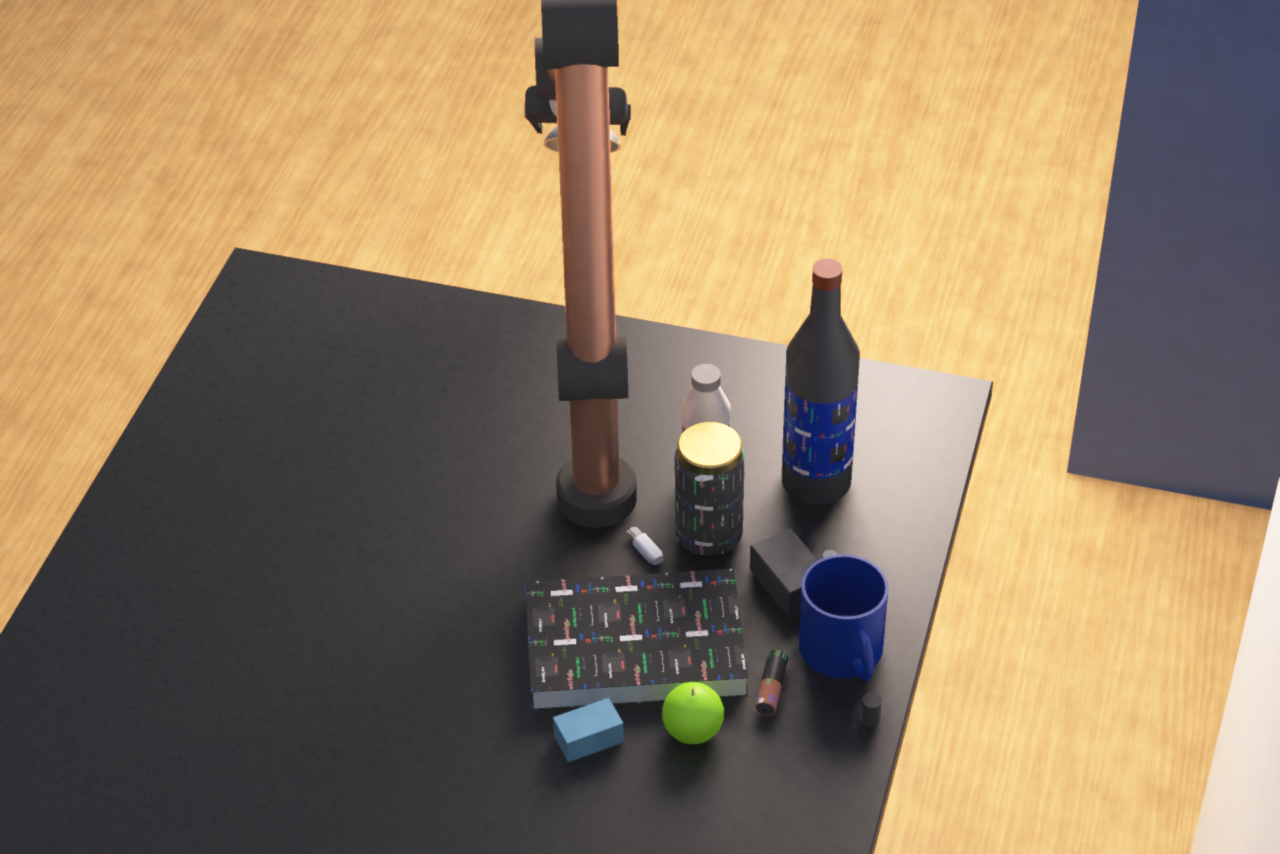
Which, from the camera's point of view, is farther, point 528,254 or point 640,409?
point 528,254

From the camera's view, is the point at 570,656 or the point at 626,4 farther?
the point at 626,4

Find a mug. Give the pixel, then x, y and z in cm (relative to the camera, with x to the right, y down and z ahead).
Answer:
(843, 616), at (20.8, 19.4, 255.2)

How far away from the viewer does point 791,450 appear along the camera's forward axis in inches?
103.74

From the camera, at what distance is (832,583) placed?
2522mm

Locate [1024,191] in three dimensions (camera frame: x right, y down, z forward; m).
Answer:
(0.670, -0.410, 4.346)

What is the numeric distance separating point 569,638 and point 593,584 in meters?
0.08

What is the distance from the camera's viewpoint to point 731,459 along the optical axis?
253.1 centimetres

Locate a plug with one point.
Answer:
(645,546)

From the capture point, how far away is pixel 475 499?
268.4 centimetres

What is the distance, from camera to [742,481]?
2.57m

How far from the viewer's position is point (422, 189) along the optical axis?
4.37 meters

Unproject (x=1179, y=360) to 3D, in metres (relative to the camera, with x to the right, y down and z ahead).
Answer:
(0.786, -0.097, 3.634)

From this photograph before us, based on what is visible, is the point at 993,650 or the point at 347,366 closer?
the point at 347,366

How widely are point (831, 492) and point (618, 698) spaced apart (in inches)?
13.98

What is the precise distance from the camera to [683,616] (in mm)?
2522

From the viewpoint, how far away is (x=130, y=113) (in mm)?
4539

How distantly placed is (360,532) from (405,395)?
21.3 cm

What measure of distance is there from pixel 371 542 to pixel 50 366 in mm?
1584
